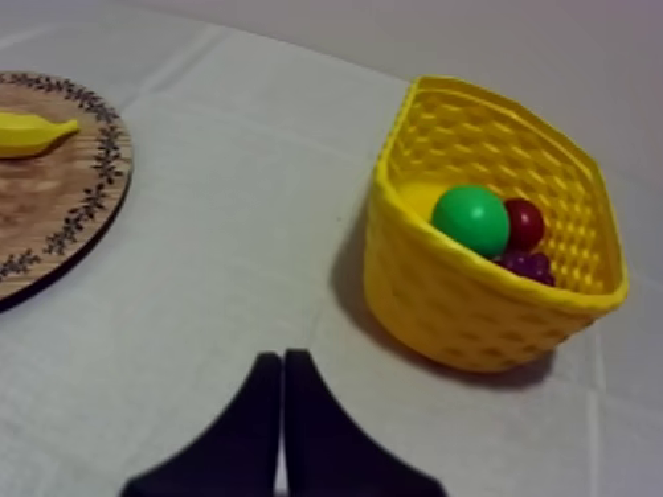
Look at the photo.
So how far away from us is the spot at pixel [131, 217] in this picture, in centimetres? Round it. The camera is 35 centimetres from the spot at pixel [131, 217].
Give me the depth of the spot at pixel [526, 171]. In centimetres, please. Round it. Maybe 43 centimetres.
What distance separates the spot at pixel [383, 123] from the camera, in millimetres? 524 millimetres, roughly.
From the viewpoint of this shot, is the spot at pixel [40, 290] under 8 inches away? No.
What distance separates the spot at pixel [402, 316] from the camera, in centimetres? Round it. The spot at pixel [402, 316] sits about 31 centimetres away.
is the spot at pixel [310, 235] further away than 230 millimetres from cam Yes.
